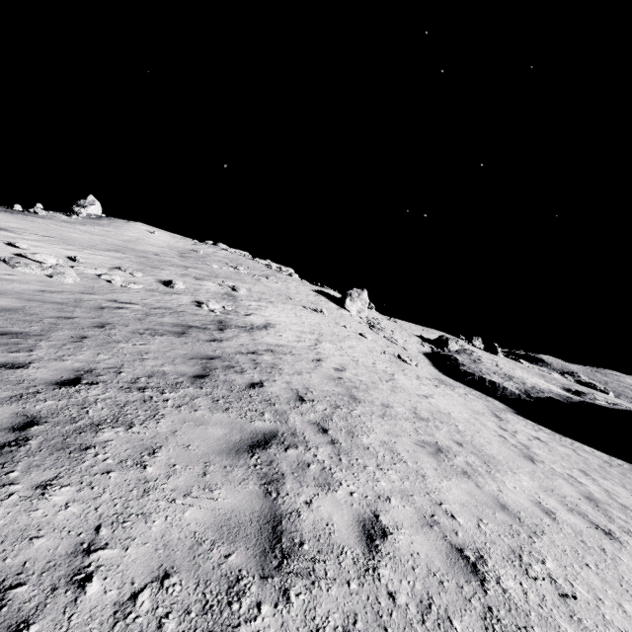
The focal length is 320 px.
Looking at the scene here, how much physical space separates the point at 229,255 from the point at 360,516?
41335 millimetres

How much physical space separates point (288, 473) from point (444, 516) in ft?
7.07

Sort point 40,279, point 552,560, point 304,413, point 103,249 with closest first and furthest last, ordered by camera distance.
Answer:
1. point 552,560
2. point 304,413
3. point 40,279
4. point 103,249

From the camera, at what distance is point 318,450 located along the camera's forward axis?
16.1 feet

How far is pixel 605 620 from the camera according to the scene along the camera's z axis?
325 centimetres

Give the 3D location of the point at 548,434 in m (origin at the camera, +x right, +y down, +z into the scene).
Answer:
(12.51, 6.40, 17.00)

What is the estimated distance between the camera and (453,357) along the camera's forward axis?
30812 millimetres

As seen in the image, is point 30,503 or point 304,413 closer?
point 30,503

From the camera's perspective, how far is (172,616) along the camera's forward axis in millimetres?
2117

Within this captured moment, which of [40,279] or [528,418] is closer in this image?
[40,279]

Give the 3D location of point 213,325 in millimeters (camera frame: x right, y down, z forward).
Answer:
(-4250, 390, 13141)

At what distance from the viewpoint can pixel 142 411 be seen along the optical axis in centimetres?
461

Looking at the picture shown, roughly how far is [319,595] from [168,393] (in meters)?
3.95

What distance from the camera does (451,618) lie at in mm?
2695

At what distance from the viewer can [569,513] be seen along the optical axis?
5809mm

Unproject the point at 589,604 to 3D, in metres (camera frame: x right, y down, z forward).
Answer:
(2.95, 3.12, 3.41)

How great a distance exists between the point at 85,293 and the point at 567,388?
47734 millimetres

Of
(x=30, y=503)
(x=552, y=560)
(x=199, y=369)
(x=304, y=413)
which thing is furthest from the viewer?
(x=199, y=369)

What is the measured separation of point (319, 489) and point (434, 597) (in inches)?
60.9

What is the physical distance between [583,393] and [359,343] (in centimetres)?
3142

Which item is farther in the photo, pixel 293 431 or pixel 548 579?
pixel 293 431

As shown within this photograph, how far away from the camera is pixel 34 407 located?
4.01 metres

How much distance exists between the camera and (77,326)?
7.99m
